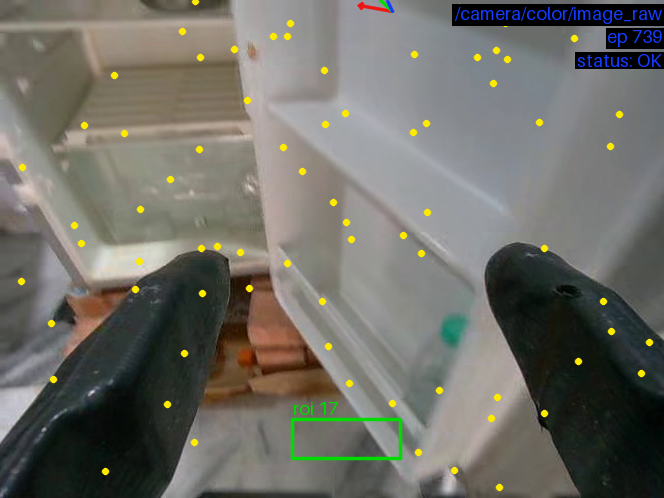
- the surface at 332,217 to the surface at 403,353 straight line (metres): 0.195
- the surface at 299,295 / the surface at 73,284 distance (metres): 0.468
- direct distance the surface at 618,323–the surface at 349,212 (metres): 0.475
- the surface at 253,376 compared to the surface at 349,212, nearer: surface at 349,212
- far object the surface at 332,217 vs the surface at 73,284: surface at 73,284
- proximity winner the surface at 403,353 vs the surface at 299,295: surface at 403,353
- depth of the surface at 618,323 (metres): 0.067
